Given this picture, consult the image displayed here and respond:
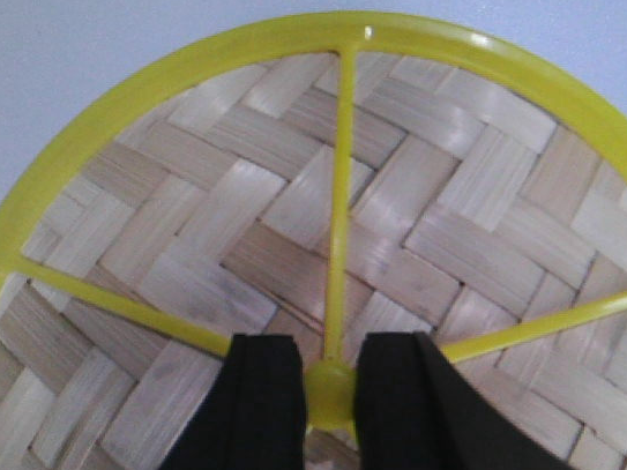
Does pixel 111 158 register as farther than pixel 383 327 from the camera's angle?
Yes

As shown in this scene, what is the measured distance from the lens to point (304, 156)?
0.151 metres

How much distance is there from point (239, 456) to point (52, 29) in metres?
0.320

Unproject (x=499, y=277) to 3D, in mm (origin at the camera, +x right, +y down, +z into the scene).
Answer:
(46, 11, 140)

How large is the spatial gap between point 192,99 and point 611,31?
0.845 ft

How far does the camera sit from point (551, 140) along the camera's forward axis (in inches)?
6.08

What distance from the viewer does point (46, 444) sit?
13.8 centimetres

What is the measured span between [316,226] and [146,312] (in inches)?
1.85

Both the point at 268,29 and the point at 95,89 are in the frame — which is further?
the point at 95,89

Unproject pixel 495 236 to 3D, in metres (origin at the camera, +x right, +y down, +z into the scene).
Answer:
(0.046, 0.000, 0.143)

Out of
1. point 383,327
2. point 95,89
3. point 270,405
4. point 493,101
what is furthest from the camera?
point 95,89

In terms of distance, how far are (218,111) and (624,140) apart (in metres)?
0.111

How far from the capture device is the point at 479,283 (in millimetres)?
139

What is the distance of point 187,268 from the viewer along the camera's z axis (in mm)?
144

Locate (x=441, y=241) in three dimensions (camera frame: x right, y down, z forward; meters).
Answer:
(0.032, 0.002, 0.142)

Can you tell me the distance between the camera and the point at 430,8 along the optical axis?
318mm

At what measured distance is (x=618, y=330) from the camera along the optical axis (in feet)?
0.456

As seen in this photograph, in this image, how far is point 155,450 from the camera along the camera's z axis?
13.1 cm

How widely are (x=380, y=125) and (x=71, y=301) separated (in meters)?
0.093

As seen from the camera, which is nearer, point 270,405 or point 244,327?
point 270,405

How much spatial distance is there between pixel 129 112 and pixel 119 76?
6.96 inches

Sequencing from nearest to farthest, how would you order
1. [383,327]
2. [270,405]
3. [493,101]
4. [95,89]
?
[270,405] < [383,327] < [493,101] < [95,89]

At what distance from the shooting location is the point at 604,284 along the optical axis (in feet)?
0.465
